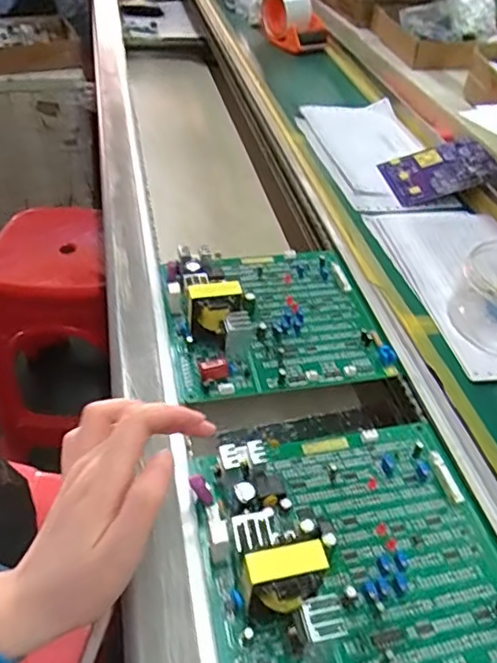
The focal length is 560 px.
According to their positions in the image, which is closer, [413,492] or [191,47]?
[413,492]

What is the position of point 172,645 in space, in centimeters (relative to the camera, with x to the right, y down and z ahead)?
(-4.0, 16.7, 30.3)

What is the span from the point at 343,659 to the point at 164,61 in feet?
3.974

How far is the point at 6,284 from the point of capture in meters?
0.978

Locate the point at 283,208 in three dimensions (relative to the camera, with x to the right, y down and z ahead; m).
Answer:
(0.047, -0.164, 0.748)

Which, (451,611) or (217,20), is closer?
(451,611)

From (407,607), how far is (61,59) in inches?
63.72

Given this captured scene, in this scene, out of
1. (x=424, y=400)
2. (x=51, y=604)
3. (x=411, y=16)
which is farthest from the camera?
(x=411, y=16)

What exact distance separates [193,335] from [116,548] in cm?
22.5

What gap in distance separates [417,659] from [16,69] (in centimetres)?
167.0

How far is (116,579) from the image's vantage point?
0.914 ft

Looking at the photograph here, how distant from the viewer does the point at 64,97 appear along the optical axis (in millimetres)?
1505

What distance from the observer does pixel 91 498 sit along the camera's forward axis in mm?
286

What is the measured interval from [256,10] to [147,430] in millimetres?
1040

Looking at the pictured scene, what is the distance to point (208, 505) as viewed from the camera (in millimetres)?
368

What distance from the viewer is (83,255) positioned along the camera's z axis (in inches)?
41.26

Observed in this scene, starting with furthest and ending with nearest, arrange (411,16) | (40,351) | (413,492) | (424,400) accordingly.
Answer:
(40,351) → (411,16) → (424,400) → (413,492)

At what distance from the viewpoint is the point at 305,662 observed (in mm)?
309

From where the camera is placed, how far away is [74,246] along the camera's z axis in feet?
3.492

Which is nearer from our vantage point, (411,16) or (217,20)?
(411,16)

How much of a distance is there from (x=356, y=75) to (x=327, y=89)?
60 millimetres

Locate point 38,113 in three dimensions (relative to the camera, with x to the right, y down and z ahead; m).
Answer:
(-0.572, -0.592, 1.539)

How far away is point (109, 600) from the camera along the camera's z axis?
28.1 centimetres
